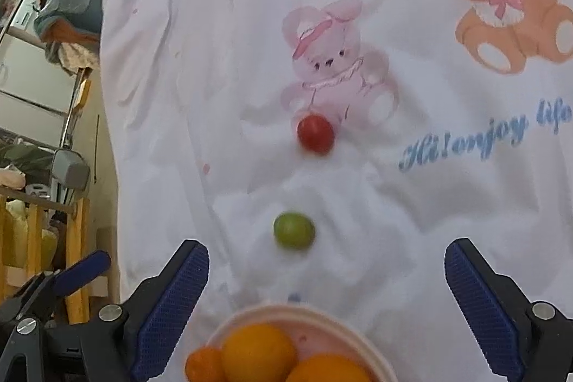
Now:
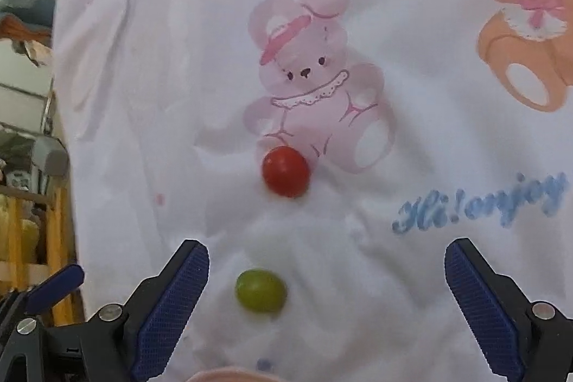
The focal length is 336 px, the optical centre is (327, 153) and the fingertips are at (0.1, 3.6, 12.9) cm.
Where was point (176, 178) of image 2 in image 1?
[221, 150]
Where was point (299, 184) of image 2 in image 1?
[326, 143]
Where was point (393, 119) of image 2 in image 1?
[396, 88]
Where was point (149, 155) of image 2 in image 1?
[196, 134]
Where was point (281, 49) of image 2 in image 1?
[309, 46]
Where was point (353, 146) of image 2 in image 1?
[367, 111]
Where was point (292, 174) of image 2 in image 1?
[321, 134]
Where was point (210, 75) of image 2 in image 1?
[251, 67]
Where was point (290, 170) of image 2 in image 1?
[319, 131]
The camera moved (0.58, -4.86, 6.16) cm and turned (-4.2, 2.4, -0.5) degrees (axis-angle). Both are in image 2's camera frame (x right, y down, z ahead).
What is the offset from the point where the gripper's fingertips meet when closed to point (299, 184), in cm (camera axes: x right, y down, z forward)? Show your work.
Same point in image 1: (326, 143)
Lens distortion: small
With the camera's turn undone = (326, 143) rotated by (4.2, -2.4, 0.5) degrees = (312, 118)
Parallax in y = 118 − 184 = -66 px
Pixels from centre = 118 − 153 = -35 px
Depth = (focal length × move down − pixels from centre × move ahead) / parallax = (336 × (-4.86) − (-35) × 6.16) / (-66) = (-1632.96 − (-215.6)) / (-66) = -1417.36 / (-66) = 21.5 cm
Right of the camera = (x − centre x) × depth / focal length = (299 − 327) × 21.5 / 336 = -1.8 cm
Down from the camera = (y − centre y) × depth / focal length = (184 − 153) × 21.5 / 336 = 2.0 cm
From the fingertips = (right, down, depth) − fingertips = (-1.8, 2.0, 21.5) − (0.1, 3.6, 12.9) = (-1.9, -1.6, 8.6) cm
Between the fingers? no
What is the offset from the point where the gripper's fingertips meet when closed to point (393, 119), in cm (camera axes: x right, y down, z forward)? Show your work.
Same point in image 1: (396, 88)
Lens distortion: small
With the camera's turn undone = (396, 88) rotated by (4.2, -2.4, 0.5) degrees = (383, 63)
Parallax in y = 63 − 119 = -56 px
Pixels from centre = 63 − 153 = -90 px
Depth = (focal length × move down − pixels from centre × move ahead) / parallax = (336 × (-4.86) − (-90) × 6.16) / (-56) = (-1632.96 − (-554.4)) / (-56) = -1078.56 / (-56) = 19.3 cm
Right of the camera = (x − centre x) × depth / focal length = (393 − 327) × 19.3 / 336 = 3.8 cm
Down from the camera = (y − centre y) × depth / focal length = (119 − 153) × 19.3 / 336 = -2.0 cm
From the fingertips = (right, down, depth) − fingertips = (3.8, -2.0, 19.3) − (0.1, 3.6, 12.9) = (3.7, -5.6, 6.4) cm
Between the fingers? no
